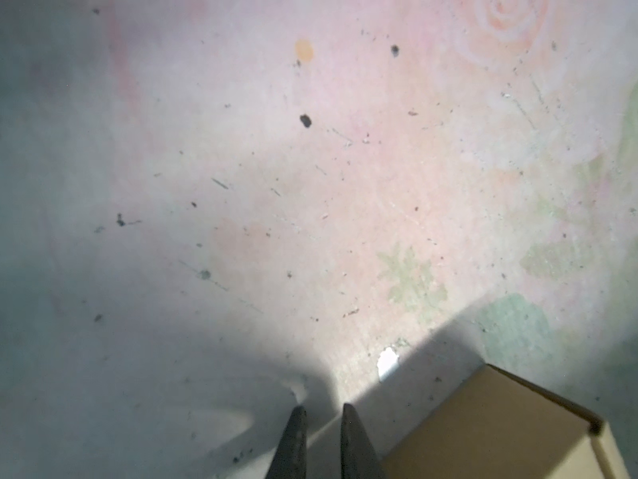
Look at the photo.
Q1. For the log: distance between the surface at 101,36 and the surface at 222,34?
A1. 31 millimeters

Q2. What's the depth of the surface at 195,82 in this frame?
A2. 84 millimeters

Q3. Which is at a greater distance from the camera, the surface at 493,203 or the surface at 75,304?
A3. the surface at 493,203

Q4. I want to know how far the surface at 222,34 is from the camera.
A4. 85 millimeters

